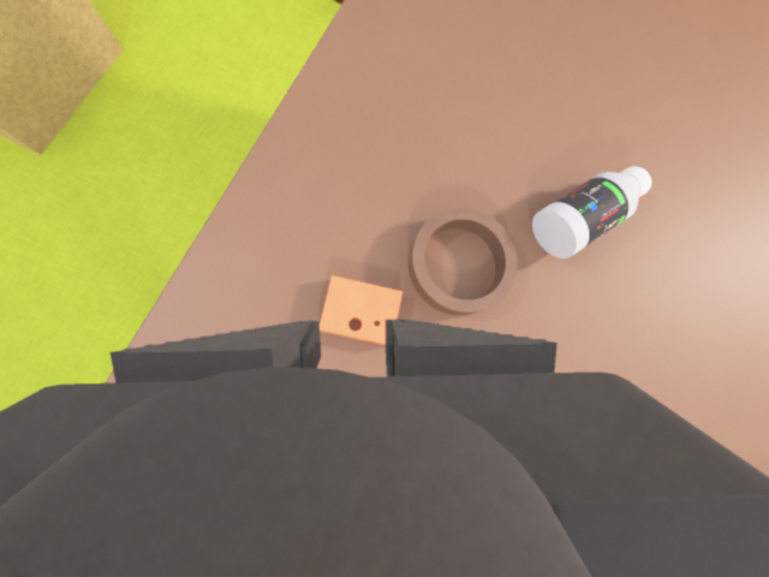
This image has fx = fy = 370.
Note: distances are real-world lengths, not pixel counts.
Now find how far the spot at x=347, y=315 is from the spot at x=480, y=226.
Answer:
Roughly 150 millimetres
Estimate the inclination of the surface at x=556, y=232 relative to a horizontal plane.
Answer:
Roughly 90 deg
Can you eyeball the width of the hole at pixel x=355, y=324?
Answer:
Roughly 12 millimetres
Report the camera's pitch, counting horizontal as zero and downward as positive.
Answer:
Roughly 77 deg
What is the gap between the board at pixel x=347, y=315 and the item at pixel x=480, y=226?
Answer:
Roughly 16 millimetres
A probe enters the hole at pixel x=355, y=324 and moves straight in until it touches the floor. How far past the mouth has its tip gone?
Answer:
Roughly 15 millimetres
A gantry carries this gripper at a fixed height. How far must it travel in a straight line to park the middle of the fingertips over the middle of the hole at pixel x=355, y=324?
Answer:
Roughly 23 millimetres
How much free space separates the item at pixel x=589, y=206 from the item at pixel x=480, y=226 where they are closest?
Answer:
Roughly 37 millimetres
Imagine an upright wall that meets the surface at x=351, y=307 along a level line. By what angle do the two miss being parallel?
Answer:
Roughly 90 deg
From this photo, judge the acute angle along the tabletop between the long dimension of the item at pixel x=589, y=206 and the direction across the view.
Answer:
Roughly 33 deg
